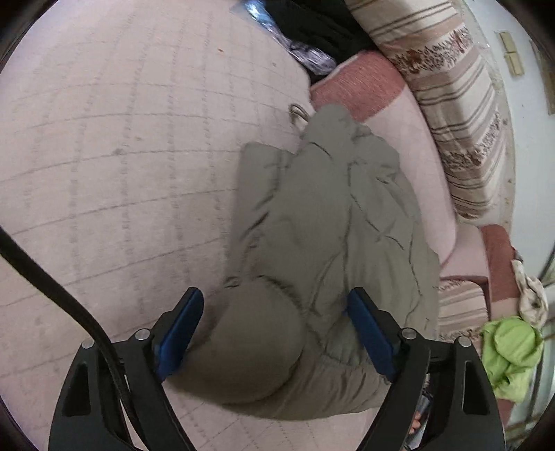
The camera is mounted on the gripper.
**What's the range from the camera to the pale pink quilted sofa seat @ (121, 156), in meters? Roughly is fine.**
around 0.10m

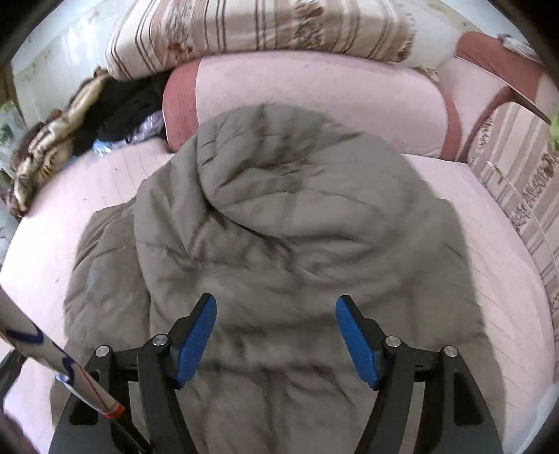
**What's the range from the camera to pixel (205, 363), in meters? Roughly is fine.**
around 0.16m

